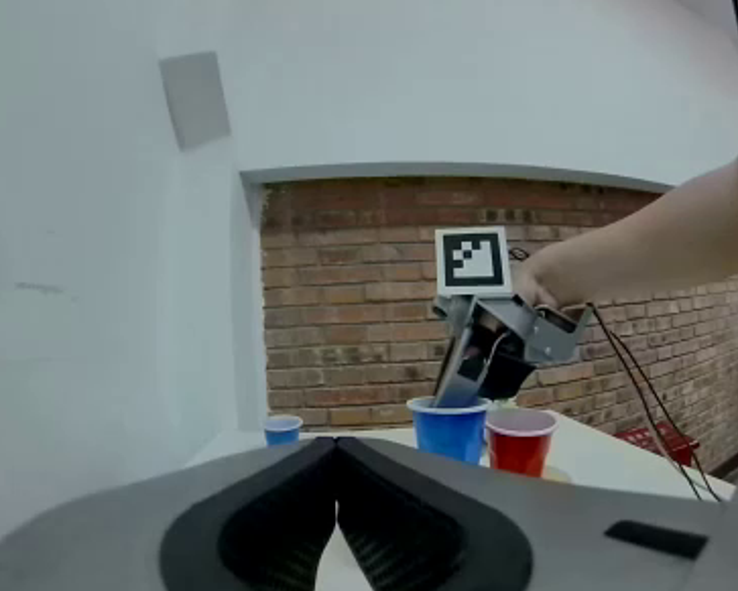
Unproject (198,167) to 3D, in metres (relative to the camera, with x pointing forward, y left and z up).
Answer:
(0.667, 0.427, 0.328)

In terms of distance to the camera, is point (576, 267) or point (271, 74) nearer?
point (576, 267)

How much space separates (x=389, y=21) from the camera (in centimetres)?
78.5

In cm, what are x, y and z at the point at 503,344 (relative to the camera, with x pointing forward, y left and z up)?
(27.9, -12.7, -4.6)

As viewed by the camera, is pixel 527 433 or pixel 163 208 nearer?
pixel 527 433

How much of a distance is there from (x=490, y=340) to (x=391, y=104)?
0.766 m

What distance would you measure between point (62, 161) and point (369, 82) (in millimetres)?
775

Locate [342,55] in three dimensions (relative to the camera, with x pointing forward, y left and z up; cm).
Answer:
(76.3, 6.2, 71.0)

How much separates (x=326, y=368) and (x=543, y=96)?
3.620 feet

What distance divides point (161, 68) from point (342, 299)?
0.777m

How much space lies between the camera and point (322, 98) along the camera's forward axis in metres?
0.753

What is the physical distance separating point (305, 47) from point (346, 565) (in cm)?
115.1

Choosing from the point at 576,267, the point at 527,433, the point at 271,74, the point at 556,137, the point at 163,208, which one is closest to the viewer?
the point at 527,433

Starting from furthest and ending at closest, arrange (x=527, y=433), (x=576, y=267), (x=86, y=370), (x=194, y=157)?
(x=194, y=157) → (x=86, y=370) → (x=576, y=267) → (x=527, y=433)

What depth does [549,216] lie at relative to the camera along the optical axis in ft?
3.237

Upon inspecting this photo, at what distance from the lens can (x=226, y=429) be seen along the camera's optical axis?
0.627 metres

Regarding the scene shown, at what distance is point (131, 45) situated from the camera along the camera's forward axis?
1.342 feet

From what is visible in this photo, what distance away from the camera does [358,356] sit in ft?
2.870

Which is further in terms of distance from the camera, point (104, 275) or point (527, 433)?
point (104, 275)

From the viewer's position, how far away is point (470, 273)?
10.33 inches

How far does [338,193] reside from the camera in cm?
91.1

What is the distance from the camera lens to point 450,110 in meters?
0.795

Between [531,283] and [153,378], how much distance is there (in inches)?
26.21
